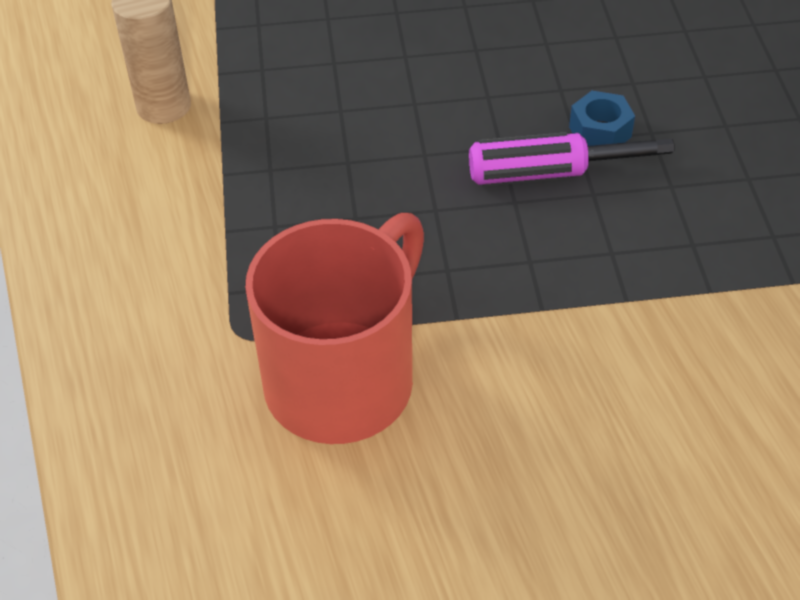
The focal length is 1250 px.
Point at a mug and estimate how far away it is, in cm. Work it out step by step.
Position in the image: (336, 302)
Opposite edges: (335, 219), (335, 443)
Apparent size = 443 − 219 = 224 px
Actual size ≈ 10.7 cm
Depth = focal length × actual size ÷ apparent size = 1250 × 10.7 ÷ 224 = 59.7 cm
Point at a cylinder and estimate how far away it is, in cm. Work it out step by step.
Position in the image: (153, 58)
Opposite edges: (126, 64), (181, 53)
Apparent size = √((181 − 126)² + (64 − 53)²) = 56 px
Actual size ≈ 3.2 cm
Depth = focal length × actual size ÷ apparent size = 1250 × 3.2 ÷ 56 = 71.4 cm
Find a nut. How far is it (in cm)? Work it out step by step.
Position in the image: (602, 111)
Opposite edges: (571, 116), (633, 123)
Apparent size = √((633 − 571)² + (123 − 116)²) = 62 px
Actual size ≈ 3.5 cm
Depth = focal length × actual size ÷ apparent size = 1250 × 3.5 ÷ 62 = 70.6 cm
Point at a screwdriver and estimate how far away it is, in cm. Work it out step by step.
Position in the image: (548, 157)
Opposite edges: (470, 164), (673, 145)
Apparent size = √((673 − 470)² + (164 − 145)²) = 204 px
Actual size ≈ 11.7 cm
Depth = focal length × actual size ÷ apparent size = 1250 × 11.7 ÷ 204 = 71.7 cm
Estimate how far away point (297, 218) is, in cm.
69.5
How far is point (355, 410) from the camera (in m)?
0.58
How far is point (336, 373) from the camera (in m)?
0.56
